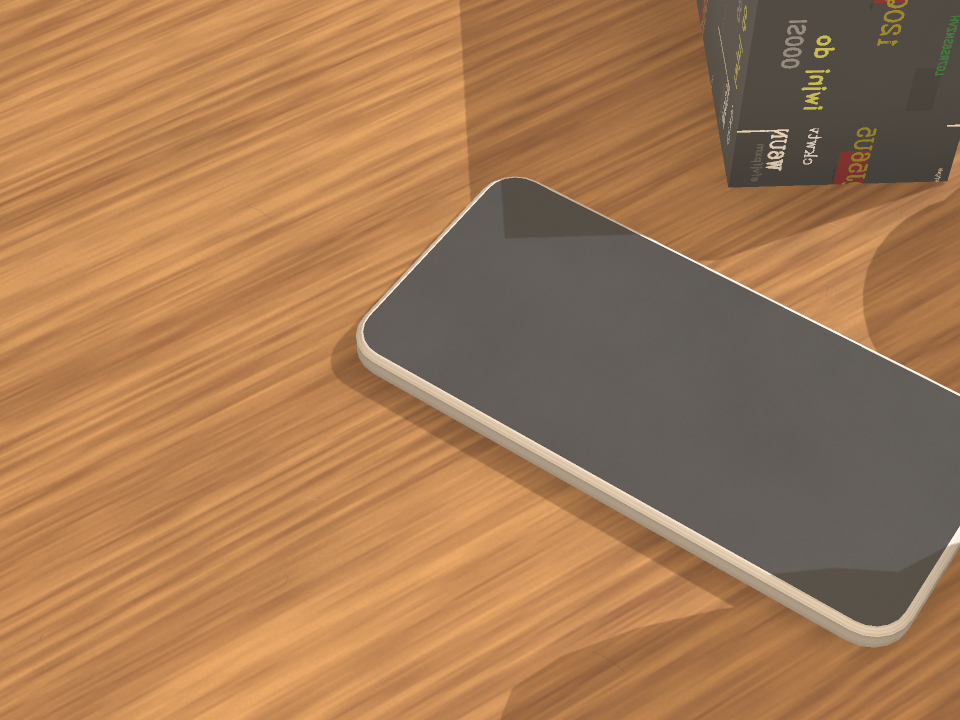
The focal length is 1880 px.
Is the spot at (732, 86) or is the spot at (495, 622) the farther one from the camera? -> the spot at (732, 86)
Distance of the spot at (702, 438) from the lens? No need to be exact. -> approximately 19 inches
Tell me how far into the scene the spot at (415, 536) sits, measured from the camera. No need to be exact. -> approximately 18 inches
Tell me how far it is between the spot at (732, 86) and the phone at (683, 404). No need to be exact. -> approximately 4 inches
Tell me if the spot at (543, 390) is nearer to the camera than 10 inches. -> no
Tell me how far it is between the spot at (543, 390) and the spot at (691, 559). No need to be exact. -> approximately 2 inches
